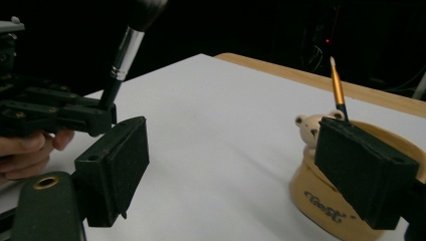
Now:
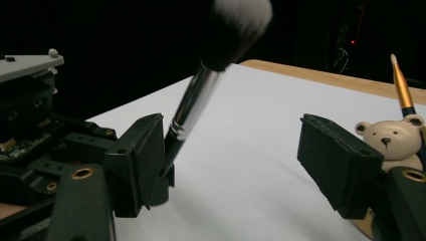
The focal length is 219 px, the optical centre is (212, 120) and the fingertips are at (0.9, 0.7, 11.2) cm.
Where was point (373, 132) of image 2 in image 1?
[306, 123]
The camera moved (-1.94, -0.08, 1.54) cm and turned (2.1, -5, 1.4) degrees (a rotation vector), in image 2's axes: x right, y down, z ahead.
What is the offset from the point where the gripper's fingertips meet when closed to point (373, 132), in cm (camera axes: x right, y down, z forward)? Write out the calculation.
Same point in image 1: (306, 123)
Lens distortion: small
With the camera's turn undone = (306, 123) rotated by (-2.1, 5, -1.4) degrees = (330, 129)
Disparity in x = 330 - 373 = -43 px
Pixels from centre = 330 - 212 = 118 px
Depth = (focal length · move right - pixels from centre · move ahead) / disparity = (219 · (-1.94) - 118 · 1.54) / (-43) = (-424.86 - 181.72) / (-43) = -606.58 / (-43) = 14.1 cm
Right of the camera = (x - centre x) · depth / focal length = (373 - 212) · 14.1 / 219 = 10.4 cm
Down from the camera = (y - centre y) · depth / focal length = (132 - 120) · 14.1 / 219 = 0.8 cm
From the fingertips = (right, down, depth) - fingertips = (10.4, 0.8, 14.1) - (0.9, 0.7, 11.2) = (9.5, 0.1, 2.9) cm
Is that point where the fingertips would close? no
